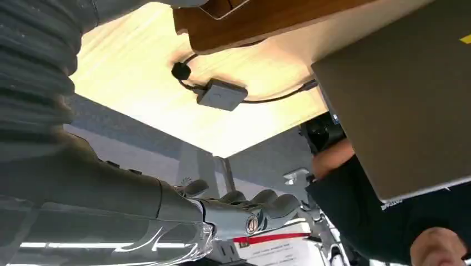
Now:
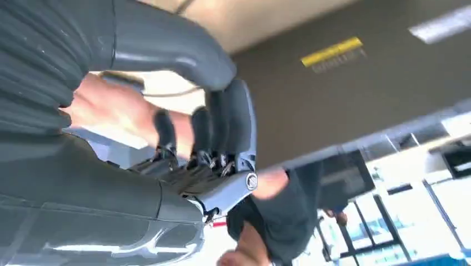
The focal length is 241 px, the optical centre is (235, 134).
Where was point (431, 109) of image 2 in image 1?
out of view
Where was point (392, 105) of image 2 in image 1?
out of view
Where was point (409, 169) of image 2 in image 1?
out of view
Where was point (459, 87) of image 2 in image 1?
out of view
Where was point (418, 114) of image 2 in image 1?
out of view
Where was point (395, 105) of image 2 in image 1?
out of view
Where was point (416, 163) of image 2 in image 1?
out of view
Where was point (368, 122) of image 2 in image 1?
out of view
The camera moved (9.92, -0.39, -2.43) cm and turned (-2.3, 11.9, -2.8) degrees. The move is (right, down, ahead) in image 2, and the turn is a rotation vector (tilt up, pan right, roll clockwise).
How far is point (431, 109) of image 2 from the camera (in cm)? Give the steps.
Match in image 1: out of view, so can't triangulate
Estimated depth ≈ 20.6 cm
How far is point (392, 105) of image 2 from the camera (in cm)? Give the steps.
Match in image 1: out of view, so can't triangulate
Estimated depth ≈ 22.3 cm
